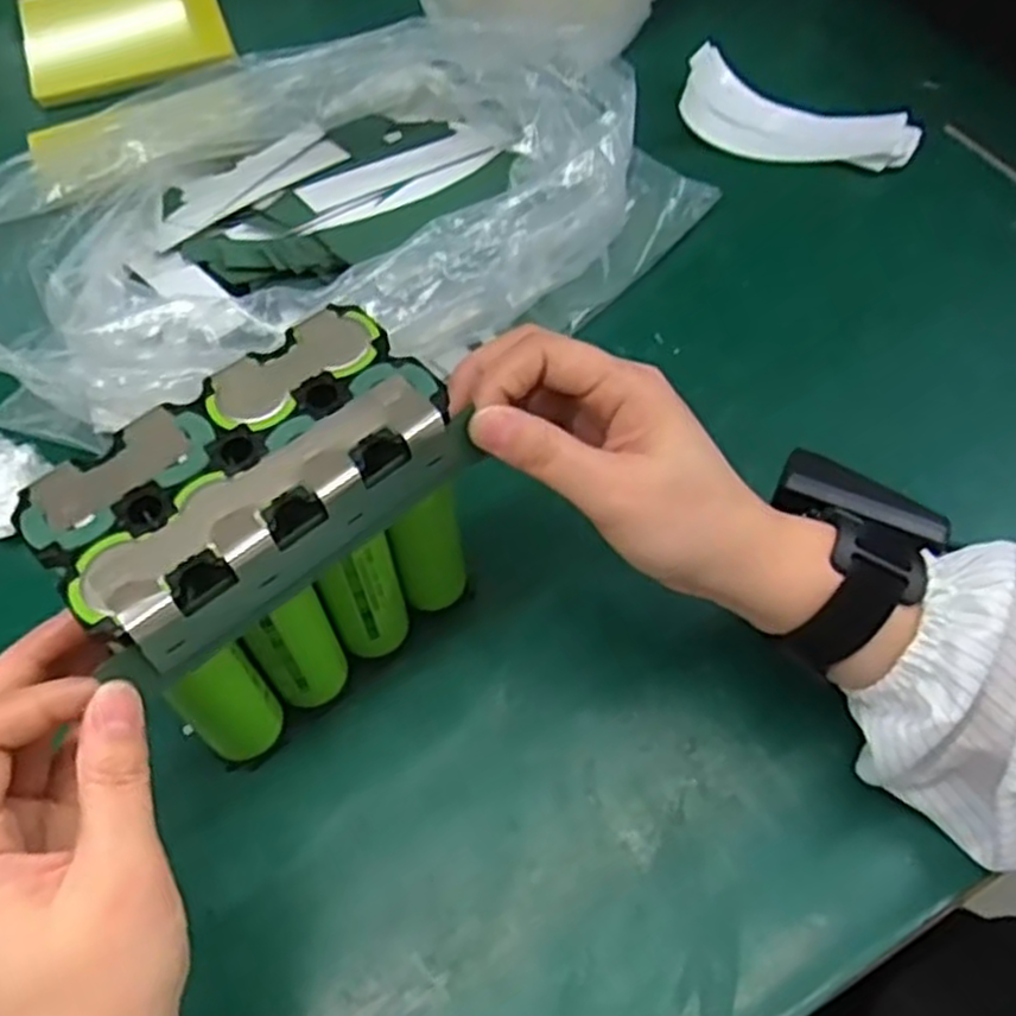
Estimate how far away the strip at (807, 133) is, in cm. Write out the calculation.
Opposite edges: (684, 84), (907, 164)
Actual size ≈ 15.3 cm
Apparent size = sqrt((907 - 684)^2 + (164 - 84)^2) = 237 px
Focal length ≈ 900 px
Distance = focal length * actual size / apparent size = 900 * 15.3 / 237 = 58.1 cm
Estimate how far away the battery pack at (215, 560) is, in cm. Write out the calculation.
Opposite edges: (400, 357), (114, 673)
Actual size ≈ 16.8 cm
Apparent size = sqrt((400 - 114)^2 + (673 - 357)^2) = 426 px
Distance = focal length * actual size / apparent size = 900 * 16.8 / 426 = 35.5 cm
